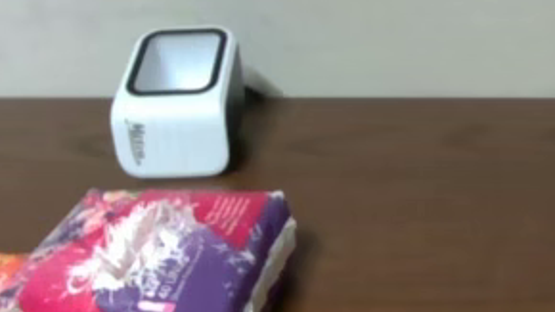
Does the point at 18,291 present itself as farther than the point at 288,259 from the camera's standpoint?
No

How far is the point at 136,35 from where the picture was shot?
2.127 feet

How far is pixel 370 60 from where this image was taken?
59.8cm

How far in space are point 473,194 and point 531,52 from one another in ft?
0.63

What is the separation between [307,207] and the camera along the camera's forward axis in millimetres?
454

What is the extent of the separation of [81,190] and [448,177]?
286 millimetres

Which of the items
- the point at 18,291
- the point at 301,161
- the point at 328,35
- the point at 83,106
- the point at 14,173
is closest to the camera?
the point at 18,291

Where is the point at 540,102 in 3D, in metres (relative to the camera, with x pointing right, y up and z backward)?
(0.250, 0.052, -0.562)

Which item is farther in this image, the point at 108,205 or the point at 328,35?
the point at 328,35

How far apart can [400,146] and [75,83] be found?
359mm

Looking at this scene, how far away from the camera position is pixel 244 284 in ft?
1.02

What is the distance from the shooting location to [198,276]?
307 millimetres

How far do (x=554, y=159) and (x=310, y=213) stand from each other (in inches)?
7.87

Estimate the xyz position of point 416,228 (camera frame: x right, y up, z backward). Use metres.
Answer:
(0.094, -0.049, -0.411)

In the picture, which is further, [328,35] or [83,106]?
[83,106]

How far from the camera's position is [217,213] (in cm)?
34.9

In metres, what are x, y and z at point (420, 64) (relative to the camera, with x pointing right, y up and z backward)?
(0.137, 0.088, -0.587)

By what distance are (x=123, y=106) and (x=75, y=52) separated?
206mm

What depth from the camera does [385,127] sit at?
553mm

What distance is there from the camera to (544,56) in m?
0.55

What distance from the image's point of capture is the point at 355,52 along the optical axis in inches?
23.54

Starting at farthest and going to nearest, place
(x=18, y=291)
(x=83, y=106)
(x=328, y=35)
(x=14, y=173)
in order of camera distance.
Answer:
(x=83, y=106) > (x=328, y=35) > (x=14, y=173) > (x=18, y=291)

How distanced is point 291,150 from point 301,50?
0.12 metres
